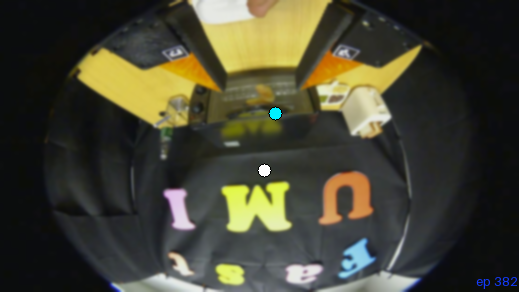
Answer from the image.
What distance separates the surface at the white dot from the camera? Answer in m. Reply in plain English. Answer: Estimated at 0.692 meters.
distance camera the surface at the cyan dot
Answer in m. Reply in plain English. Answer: 0.306 meters or so.
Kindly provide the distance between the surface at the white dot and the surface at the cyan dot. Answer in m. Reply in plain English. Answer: Somewhere around 0.440 meters.
